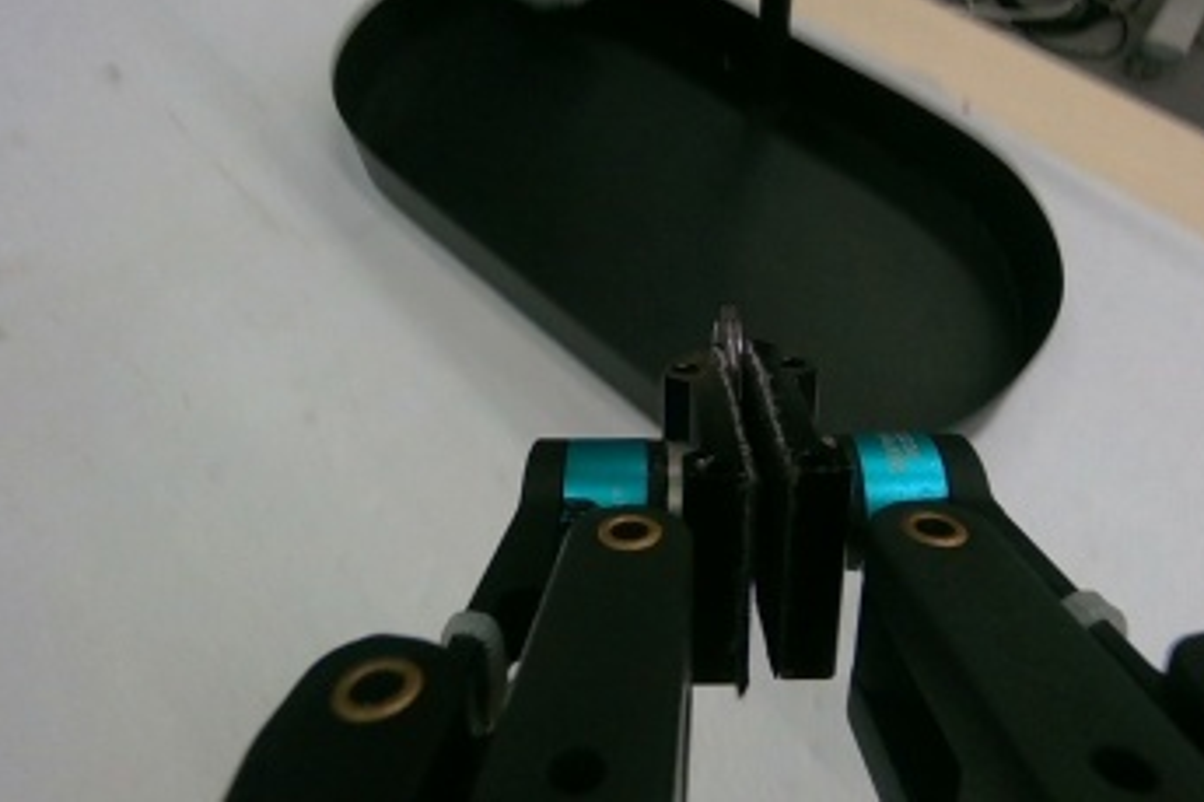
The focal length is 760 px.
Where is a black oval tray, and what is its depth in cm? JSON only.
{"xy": [652, 190], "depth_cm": 30.2}
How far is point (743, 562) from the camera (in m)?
0.082
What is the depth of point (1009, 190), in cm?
26.7
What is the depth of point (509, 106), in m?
0.327
